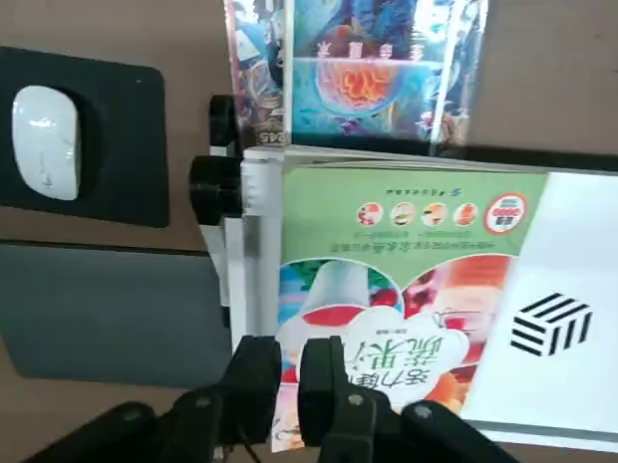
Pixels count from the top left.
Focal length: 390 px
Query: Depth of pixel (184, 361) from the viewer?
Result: 0.502 metres
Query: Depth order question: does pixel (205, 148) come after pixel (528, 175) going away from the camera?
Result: Yes
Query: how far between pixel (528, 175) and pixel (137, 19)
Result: 0.337 metres
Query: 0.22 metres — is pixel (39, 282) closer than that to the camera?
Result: No
